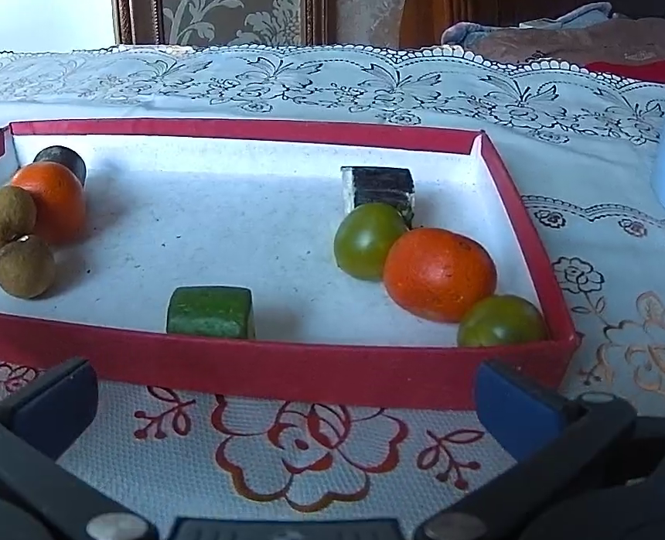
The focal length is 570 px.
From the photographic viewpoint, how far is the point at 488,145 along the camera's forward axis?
318mm

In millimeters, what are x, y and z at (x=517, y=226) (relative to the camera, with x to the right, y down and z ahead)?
(86, -19, 257)

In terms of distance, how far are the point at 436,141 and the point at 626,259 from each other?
0.430 feet

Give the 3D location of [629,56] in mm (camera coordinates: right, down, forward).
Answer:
(712, -483, 1161)

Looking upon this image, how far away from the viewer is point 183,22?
0.89 meters

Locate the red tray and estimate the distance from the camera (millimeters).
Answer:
(180,363), 189 millimeters

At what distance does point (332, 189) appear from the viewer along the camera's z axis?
0.33 m

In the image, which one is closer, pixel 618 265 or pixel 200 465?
pixel 200 465

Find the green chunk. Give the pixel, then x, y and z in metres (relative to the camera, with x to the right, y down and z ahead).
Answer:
(211, 313), at (-0.040, 0.015, 0.191)

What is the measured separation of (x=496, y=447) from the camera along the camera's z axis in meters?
0.19

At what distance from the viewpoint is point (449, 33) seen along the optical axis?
108.7 cm

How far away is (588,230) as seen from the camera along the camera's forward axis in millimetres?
305

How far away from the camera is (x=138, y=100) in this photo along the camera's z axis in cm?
48.1

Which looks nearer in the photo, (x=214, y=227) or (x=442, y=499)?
(x=442, y=499)

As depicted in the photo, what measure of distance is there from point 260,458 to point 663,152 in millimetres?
329

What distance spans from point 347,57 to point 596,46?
0.84m

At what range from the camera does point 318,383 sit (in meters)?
0.19

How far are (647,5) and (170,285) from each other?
79.27 inches

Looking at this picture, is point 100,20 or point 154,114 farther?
point 100,20
